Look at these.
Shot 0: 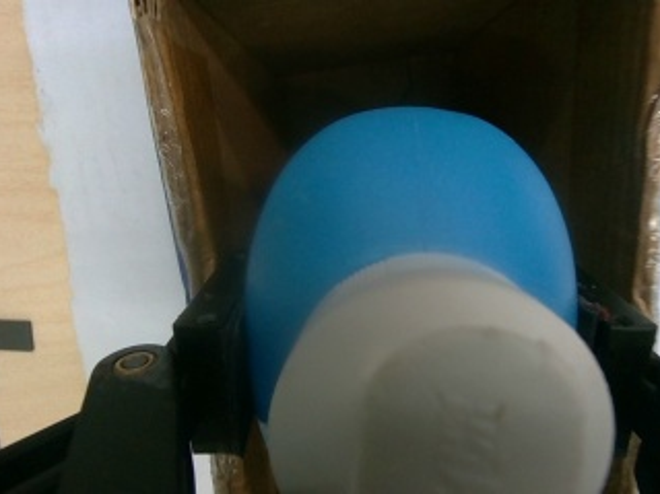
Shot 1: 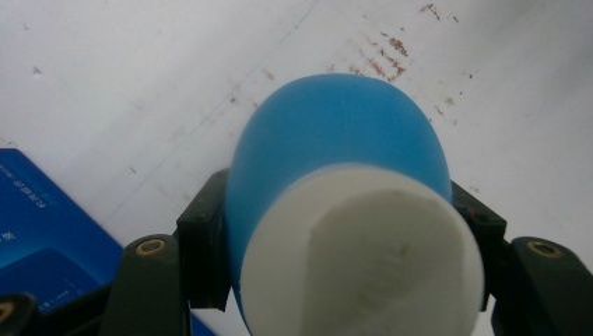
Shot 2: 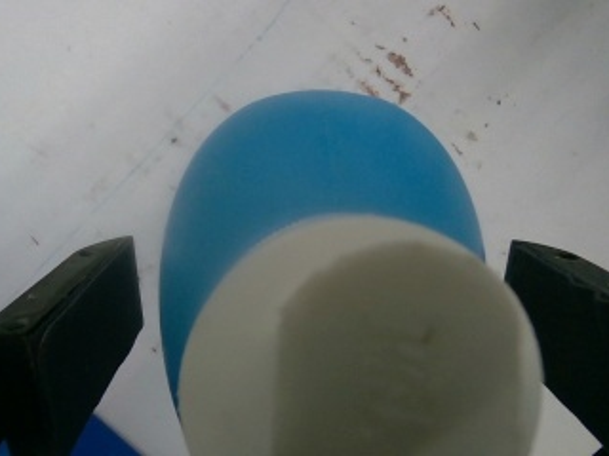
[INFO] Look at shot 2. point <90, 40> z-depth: 20.7cm.
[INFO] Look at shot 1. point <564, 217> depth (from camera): 22.7cm.
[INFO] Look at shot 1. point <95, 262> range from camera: 20.5cm.
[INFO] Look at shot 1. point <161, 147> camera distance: 22.9cm.
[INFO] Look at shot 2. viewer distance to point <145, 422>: 22.7cm.
